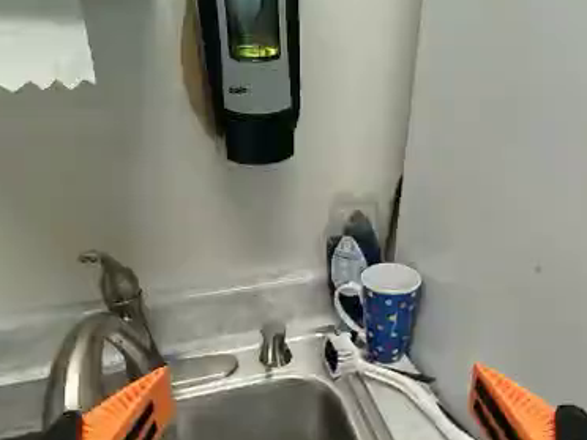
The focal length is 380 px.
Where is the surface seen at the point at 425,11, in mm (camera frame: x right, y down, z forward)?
(161, -248, 494)

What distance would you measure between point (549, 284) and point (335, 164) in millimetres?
367

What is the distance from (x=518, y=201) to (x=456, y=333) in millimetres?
195

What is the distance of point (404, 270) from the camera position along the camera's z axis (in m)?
0.556

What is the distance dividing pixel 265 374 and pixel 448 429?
0.275 m

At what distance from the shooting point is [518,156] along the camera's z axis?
0.348 metres

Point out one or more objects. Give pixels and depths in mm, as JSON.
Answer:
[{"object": "blue cup", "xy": [388, 309], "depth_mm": 512}]

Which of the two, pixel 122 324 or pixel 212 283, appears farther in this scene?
pixel 212 283

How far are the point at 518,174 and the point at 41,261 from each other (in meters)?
0.622

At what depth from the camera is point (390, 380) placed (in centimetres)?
50.3

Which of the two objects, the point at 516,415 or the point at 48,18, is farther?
the point at 48,18

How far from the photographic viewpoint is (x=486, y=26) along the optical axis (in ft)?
1.274

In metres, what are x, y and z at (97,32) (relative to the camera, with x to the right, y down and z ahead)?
(-0.226, -0.212, 0.492)

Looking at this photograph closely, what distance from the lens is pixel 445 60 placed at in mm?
457

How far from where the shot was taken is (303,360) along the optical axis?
580 mm

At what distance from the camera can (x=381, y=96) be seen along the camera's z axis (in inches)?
23.04

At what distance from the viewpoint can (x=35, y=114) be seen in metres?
0.506

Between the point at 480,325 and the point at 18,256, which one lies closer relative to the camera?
the point at 480,325
